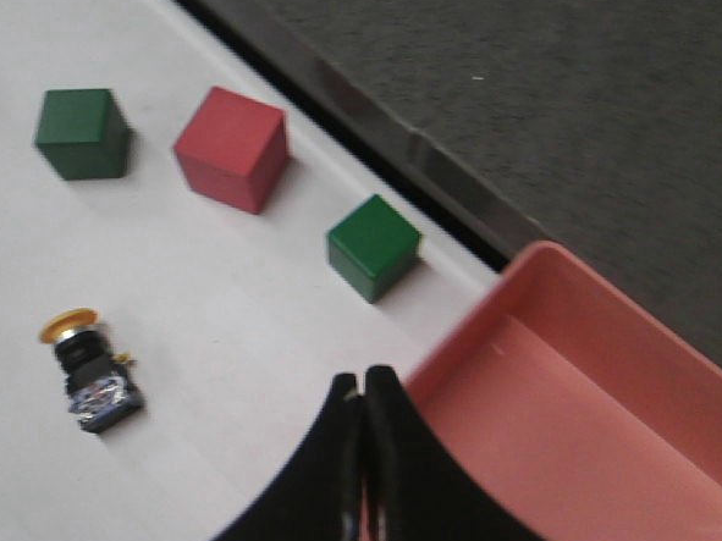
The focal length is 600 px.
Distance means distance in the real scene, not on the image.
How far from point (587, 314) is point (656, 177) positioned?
0.326ft

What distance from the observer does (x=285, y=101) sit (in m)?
0.506

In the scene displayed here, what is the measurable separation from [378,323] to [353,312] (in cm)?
2.0

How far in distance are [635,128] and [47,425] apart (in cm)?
43.5

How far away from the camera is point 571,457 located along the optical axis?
1.319 ft

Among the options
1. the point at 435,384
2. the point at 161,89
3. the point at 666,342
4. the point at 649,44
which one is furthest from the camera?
the point at 161,89

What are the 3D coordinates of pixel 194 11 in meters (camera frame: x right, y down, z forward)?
(-0.149, -0.232, 0.536)

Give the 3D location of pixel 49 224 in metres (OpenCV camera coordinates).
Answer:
(-0.236, -0.035, 0.459)

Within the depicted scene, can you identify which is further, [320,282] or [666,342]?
[320,282]

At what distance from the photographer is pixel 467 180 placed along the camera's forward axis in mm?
383

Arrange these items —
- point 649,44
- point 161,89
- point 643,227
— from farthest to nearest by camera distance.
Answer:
point 161,89 > point 649,44 > point 643,227

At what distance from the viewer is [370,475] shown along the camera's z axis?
9.4 cm

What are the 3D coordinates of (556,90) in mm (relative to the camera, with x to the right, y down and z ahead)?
(131, -121, 404)

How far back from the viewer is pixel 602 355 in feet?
1.271

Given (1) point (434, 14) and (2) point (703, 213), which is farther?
(1) point (434, 14)

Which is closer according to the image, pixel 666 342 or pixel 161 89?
pixel 666 342

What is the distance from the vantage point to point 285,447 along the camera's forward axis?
1.327 ft

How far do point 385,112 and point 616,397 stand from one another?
24.6 centimetres

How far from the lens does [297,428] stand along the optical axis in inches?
16.12

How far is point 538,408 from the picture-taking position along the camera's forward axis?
413 mm

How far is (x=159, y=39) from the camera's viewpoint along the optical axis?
525 millimetres

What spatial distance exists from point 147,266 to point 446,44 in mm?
270

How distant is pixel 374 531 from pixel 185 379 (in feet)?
1.141
